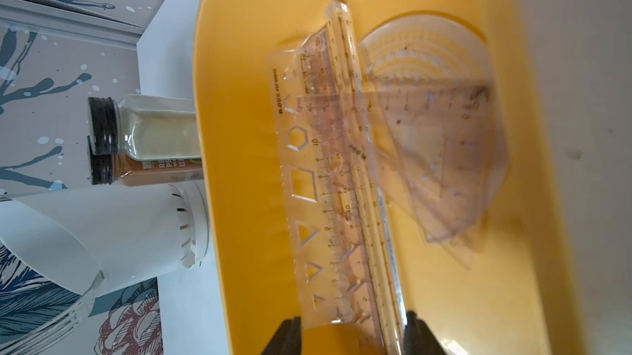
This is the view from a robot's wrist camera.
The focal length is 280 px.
Comparing the protractor at x=429, y=52 with the slim strip at x=370, y=207, the object farther away from the gripper's fingertips is the protractor.
Which way the protractor at x=429, y=52 moves to reach the stencil ruler at x=316, y=195, left or right in the image: left.
In the image, the sideways direction away from the tinted set square at x=445, y=169 for the gripper is left.
